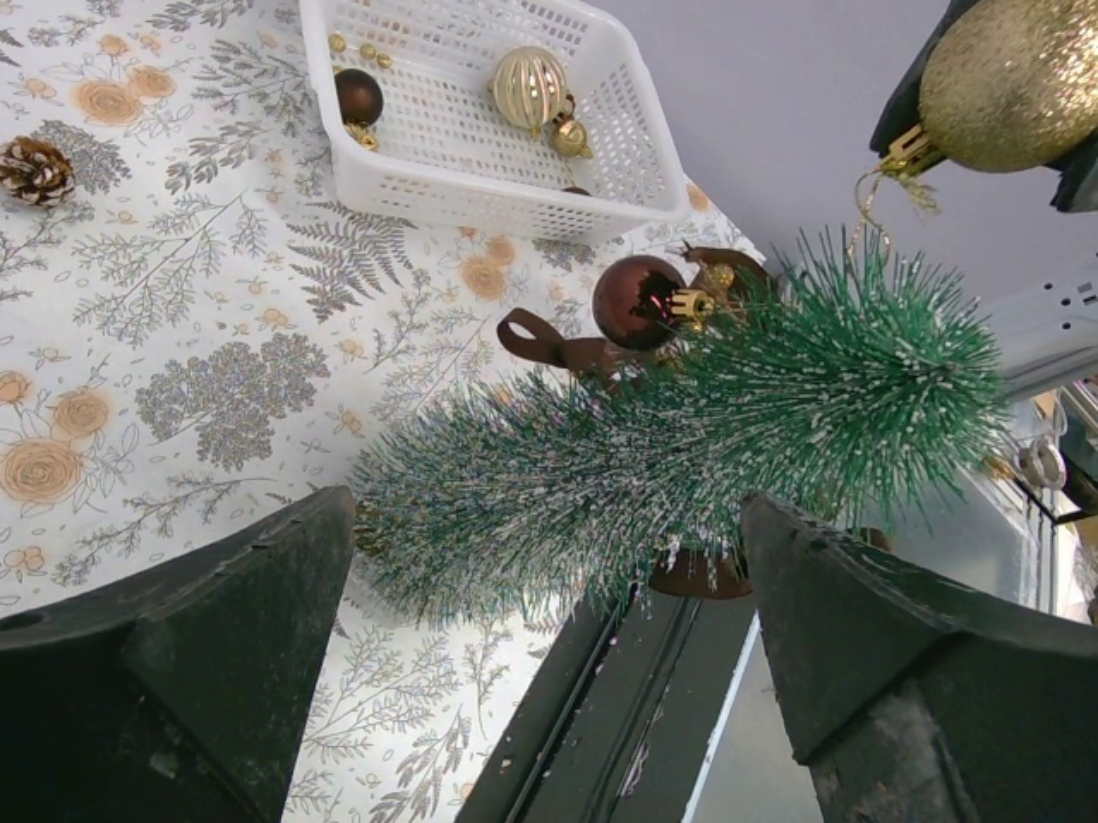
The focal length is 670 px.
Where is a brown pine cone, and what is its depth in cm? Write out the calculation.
Pixel: (36, 172)
Opposite edges: (37, 141), (37, 204)
Apparent size = 204 - 141 = 63 px
True size ≈ 4.0 cm
Depth = focal length · true size / apparent size = 670 · 4.0 / 63 = 42.5 cm
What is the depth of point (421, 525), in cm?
37.3
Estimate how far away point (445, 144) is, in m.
0.65
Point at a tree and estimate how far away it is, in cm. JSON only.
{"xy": [542, 504], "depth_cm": 28.7}
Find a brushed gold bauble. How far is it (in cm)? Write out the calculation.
Pixel: (527, 84)
Opposite edges: (501, 59), (555, 114)
Apparent size = √((555 - 501)² + (114 - 59)²) = 77 px
True size ≈ 7.4 cm
Depth = focal length · true size / apparent size = 670 · 7.4 / 77 = 64.4 cm
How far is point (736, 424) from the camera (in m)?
0.21
